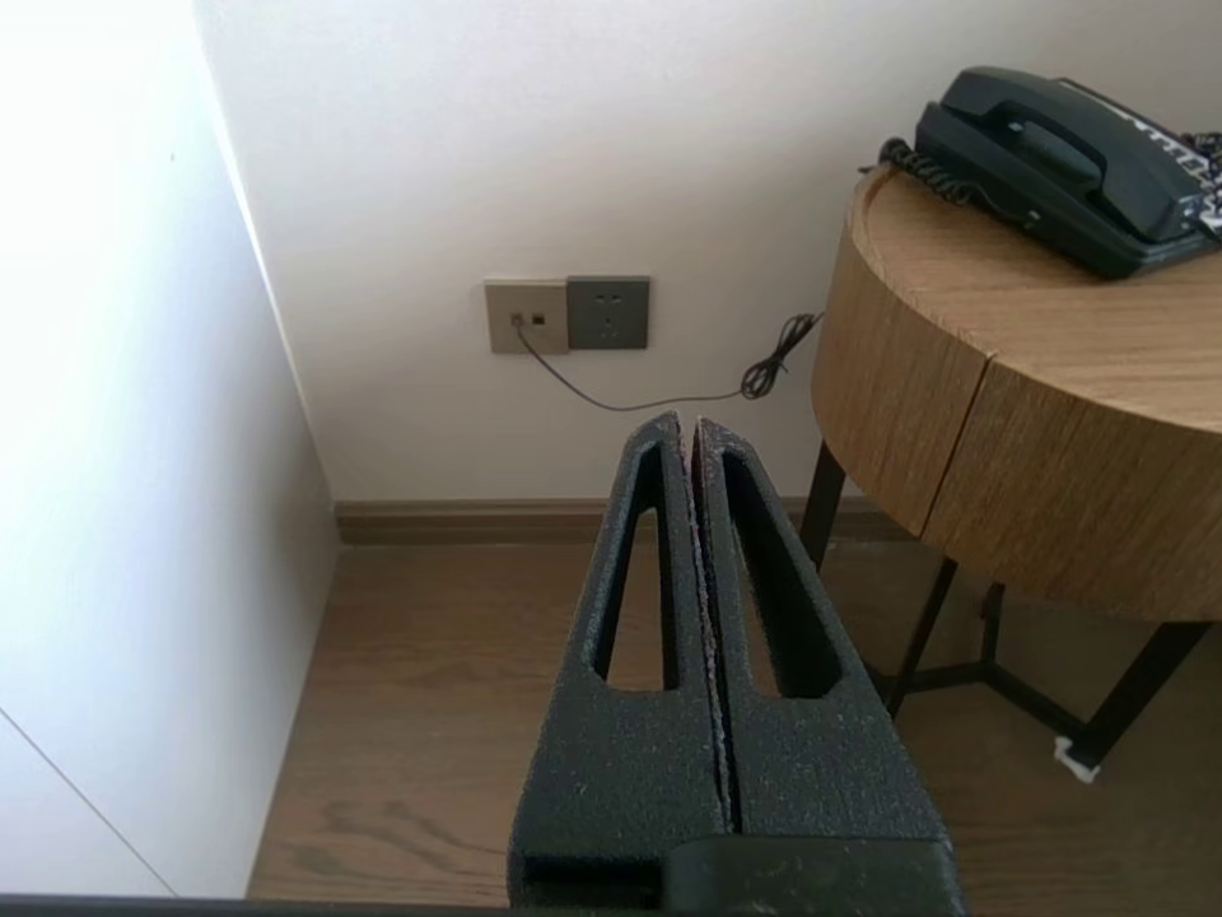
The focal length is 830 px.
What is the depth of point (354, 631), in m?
1.11
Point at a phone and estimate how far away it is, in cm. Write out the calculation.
Position in the image: (1130, 195)
Edges: (1057, 250), (1111, 100)
Size in pixels = √((1111 - 1057)² + (250 - 100)²) = 159 px
Actual size ≈ 9.8 cm
Distance from the camera = focal length × actual size / size in pixels = 830 × 9.8 / 159 = 51.2 cm
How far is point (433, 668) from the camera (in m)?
1.07
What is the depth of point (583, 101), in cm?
75.9
